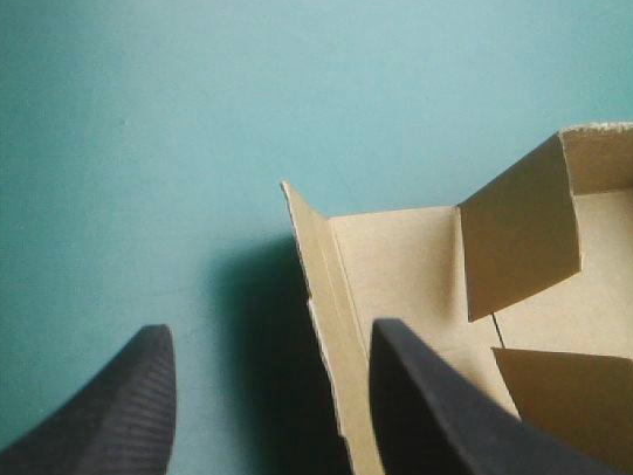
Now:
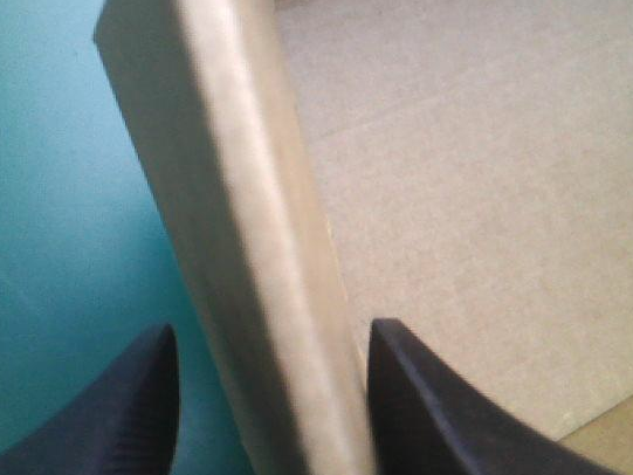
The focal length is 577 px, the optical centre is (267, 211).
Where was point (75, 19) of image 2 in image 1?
[433, 71]
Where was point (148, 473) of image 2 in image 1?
on the gripper
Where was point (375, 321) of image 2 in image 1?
on the gripper
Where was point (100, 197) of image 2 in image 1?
[434, 188]
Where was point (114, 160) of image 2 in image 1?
[445, 167]
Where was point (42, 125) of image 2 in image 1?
[404, 127]
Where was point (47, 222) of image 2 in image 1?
[398, 192]
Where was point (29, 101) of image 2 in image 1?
[399, 109]
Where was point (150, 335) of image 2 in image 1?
on the gripper
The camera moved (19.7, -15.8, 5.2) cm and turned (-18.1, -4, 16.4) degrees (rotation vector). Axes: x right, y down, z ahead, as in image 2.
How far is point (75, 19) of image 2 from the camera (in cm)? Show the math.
Match in image 1: (433, 71)
Lens distortion: small
Without the rotation = (433, 71) rotated by (18.1, 4, -16.4) degrees = (423, -208)
Shift in x = 423 - 75 = 348 px
Pixels from centre = 423 - 267 = 156 px
Depth = (focal length * move right - pixels from centre * move ahead) / shift = (577 * 19.7 - 156 * 5.2) / 348 = (11366.9 - 811.2) / 348 = 10555.7 / 348 = 30.3 cm
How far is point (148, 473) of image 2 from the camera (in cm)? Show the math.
Match in image 1: it moves with the camera, so can't triangulate
Depth ~ 9.5 cm
